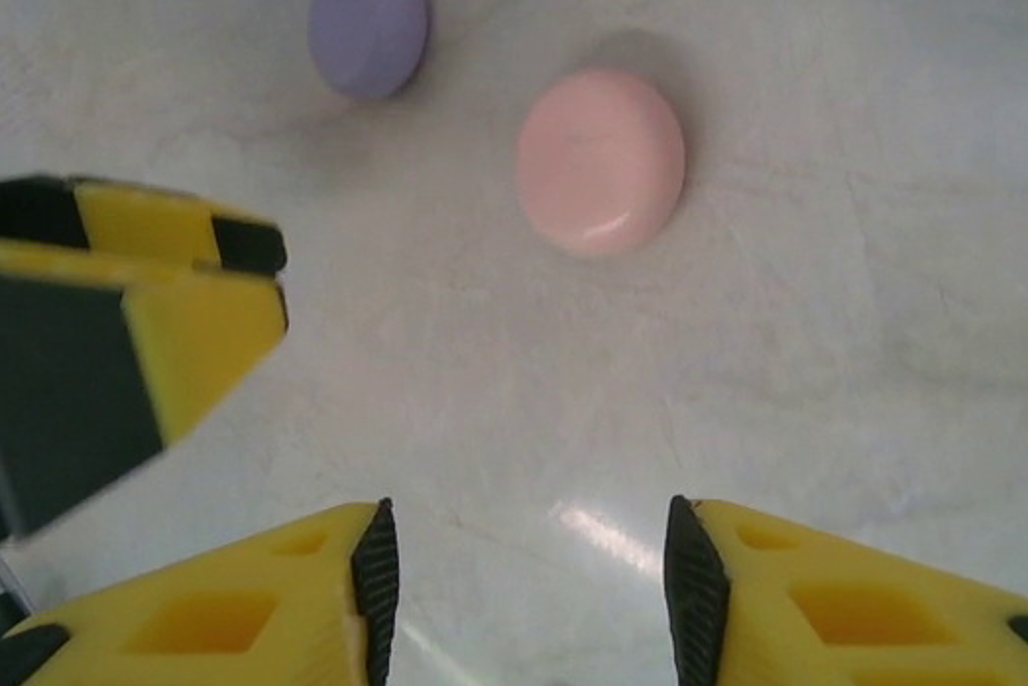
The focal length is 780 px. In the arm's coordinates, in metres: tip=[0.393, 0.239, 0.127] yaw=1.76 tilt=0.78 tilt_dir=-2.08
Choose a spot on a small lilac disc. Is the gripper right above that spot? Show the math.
Small lilac disc: pixel (366, 16)
Going straight down, the gripper lands at: (815, 398)
Offset right in the image ≈ -0.134 m
Offset up in the image ≈ 0.113 m
Image right, in the arm's axes = (cos(yaw), sin(yaw)) = (cos(1.76), sin(1.76)) = (-0.188, 0.982)
Image up, in the arm's axes = (-sin(yaw), cos(yaw)) = (-0.982, -0.188)
Move = offset right * image right + offset up * image up = -0.134 * (-0.188, 0.982) + 0.113 * (-0.982, -0.188) = (-0.086, -0.153) m
New position = tip + move = (0.393, 0.239) + (-0.086, -0.153) = (0.307, 0.086) m
Length of the move = sqrt((-0.086)^2 + (-0.153)^2) = 0.176 m
Lined up (within 0.02 m)? 0.176 >= 0.02, so no
